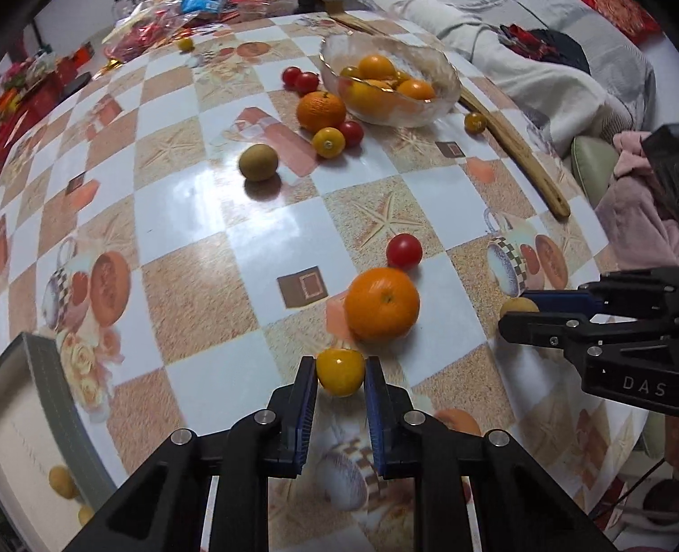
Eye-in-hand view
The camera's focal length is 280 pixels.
From the camera, how far is the spot at (435, 326)? Answer: 160 mm
From the camera, how far is the spot at (244, 401)? Answer: 132 mm
From the camera, how far is the spot at (409, 442)? Answer: 69 mm
From the camera, how far is the spot at (456, 180)? Answer: 201 mm
